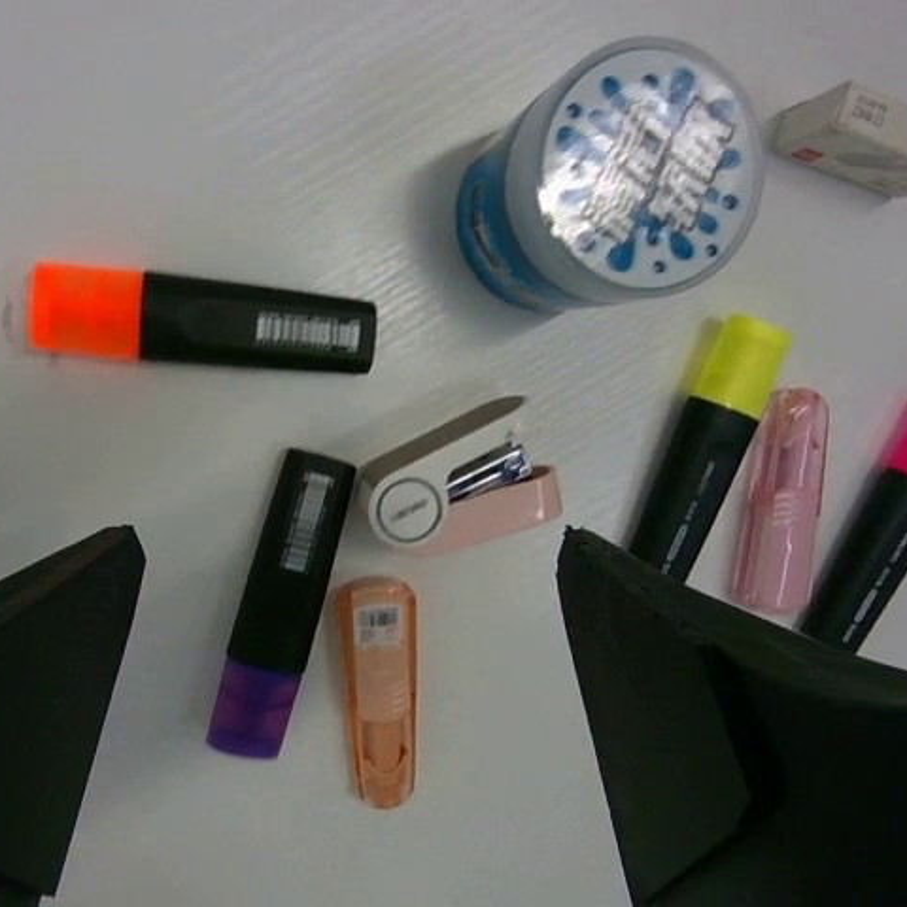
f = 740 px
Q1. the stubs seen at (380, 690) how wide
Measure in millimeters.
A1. Approx. 25 millimetres.

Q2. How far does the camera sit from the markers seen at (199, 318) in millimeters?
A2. Approx. 224 millimetres.

